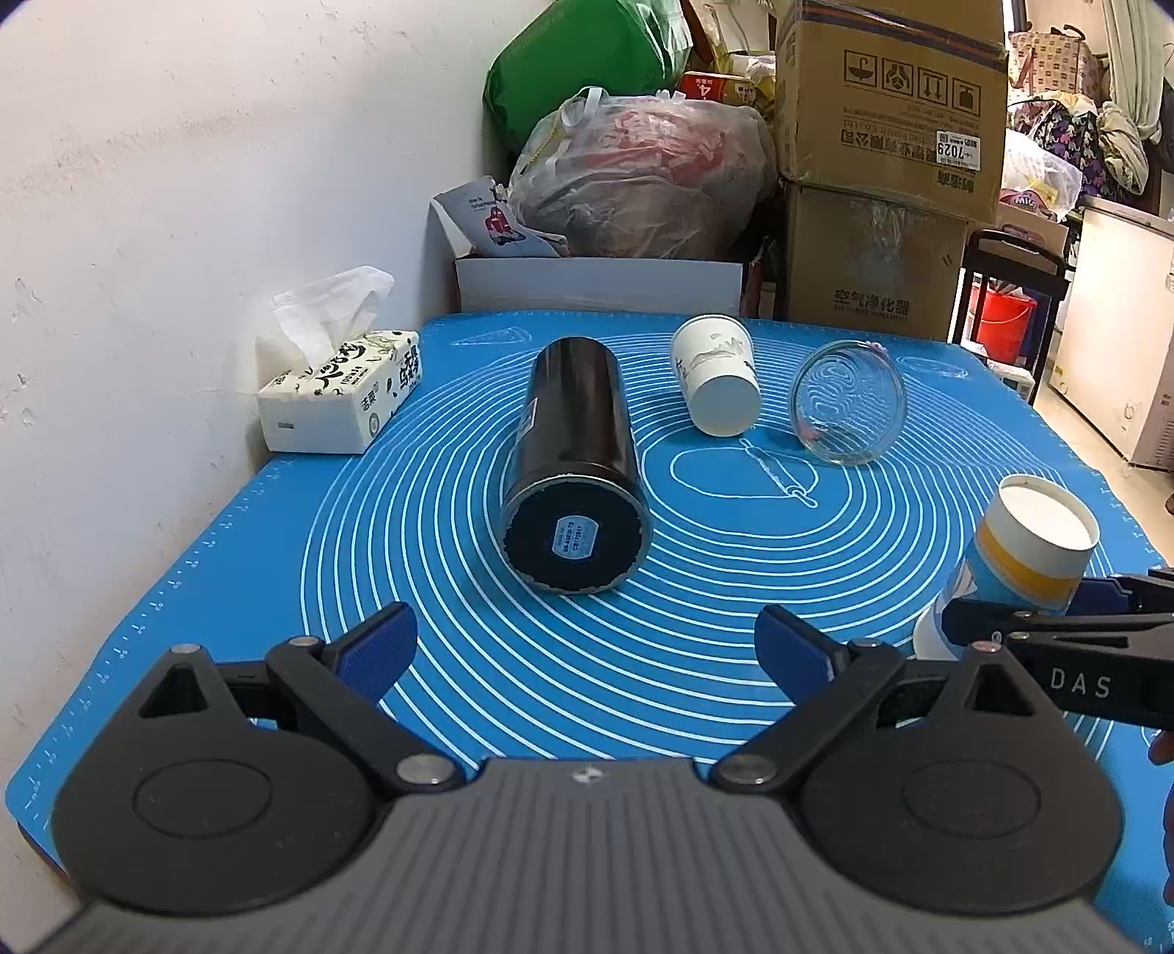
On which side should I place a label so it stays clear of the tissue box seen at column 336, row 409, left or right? right
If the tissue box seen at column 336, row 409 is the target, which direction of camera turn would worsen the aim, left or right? right
